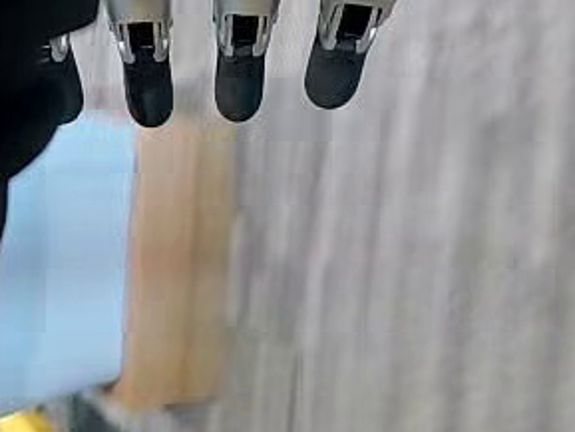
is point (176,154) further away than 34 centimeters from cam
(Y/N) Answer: Y.
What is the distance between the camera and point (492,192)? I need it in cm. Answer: Around 63.5 centimeters.
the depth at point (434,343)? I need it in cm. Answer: It's about 69.3 centimeters away.
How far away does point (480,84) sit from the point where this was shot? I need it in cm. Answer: I'd say 63.3 centimeters.
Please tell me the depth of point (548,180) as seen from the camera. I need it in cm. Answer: About 59.9 centimeters from the camera.
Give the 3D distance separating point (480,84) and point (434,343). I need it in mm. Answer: My estimate is 270 millimeters.
